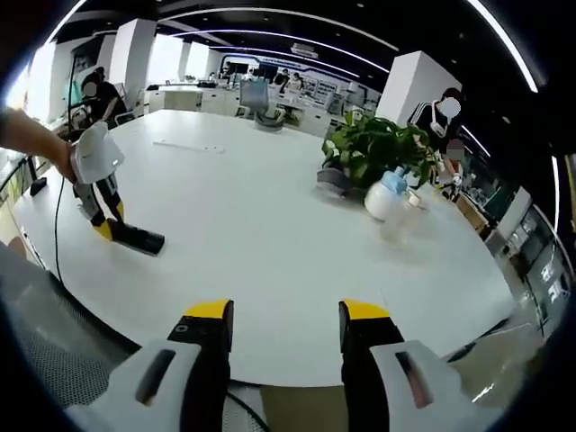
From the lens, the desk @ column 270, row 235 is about 36 cm away.
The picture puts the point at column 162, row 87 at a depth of 225 cm.
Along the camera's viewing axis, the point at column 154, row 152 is 50 cm out.
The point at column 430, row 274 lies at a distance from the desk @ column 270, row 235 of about 44 cm.
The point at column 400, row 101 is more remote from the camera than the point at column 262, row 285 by 178 cm.
